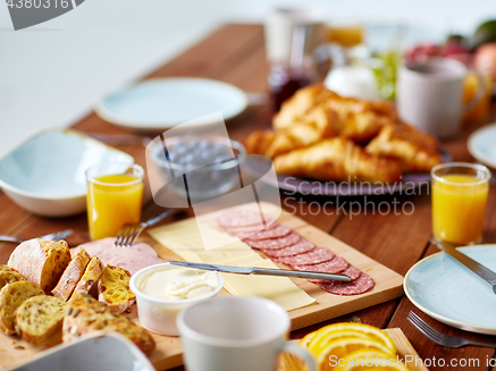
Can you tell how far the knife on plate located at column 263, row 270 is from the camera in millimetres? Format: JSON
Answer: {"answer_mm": 973}
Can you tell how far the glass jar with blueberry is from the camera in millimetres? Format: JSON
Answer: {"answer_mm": 1181}
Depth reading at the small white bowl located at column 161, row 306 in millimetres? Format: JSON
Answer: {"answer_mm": 900}
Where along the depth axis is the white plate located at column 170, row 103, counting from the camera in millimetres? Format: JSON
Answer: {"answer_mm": 1522}
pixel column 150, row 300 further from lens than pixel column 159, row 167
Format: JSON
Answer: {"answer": false}
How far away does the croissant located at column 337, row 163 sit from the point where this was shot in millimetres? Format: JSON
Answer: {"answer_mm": 1203}
